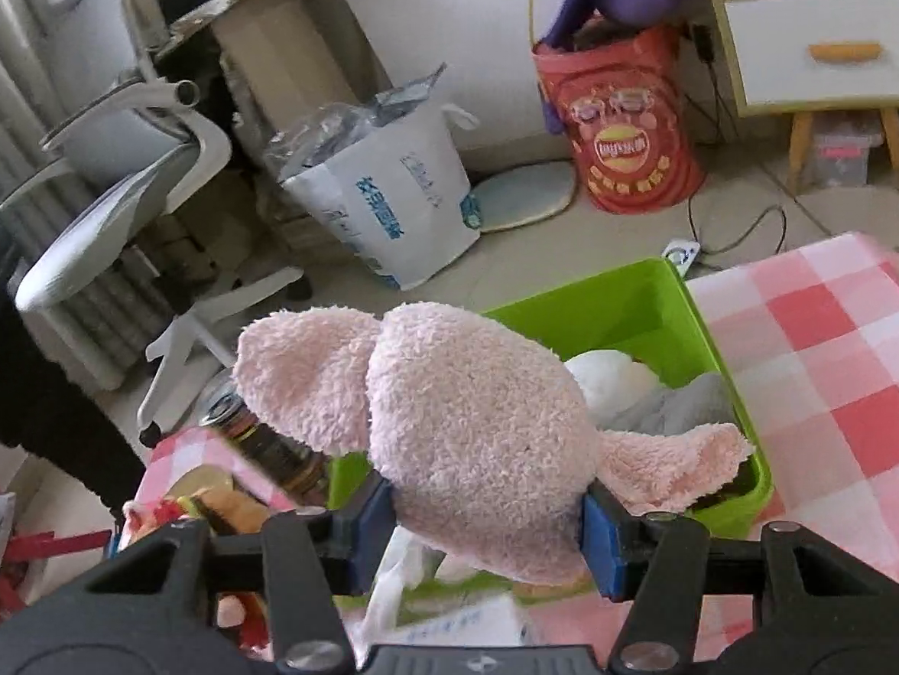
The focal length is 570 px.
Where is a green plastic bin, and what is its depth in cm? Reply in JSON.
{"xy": [639, 308], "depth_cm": 40.6}
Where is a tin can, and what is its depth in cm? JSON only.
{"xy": [295, 467], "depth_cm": 39.0}
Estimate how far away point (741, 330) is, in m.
0.386
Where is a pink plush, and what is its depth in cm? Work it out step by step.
Location: (482, 432)
Endpoints: (430, 543), (521, 336)
Apparent size = sqrt((521 - 430)^2 + (543 - 336)^2) = 226 px
Physical size: about 5.5 cm
Depth = focal length * physical size / apparent size = 570 * 5.5 / 226 = 13.9 cm
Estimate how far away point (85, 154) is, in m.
1.087
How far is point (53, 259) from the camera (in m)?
0.923
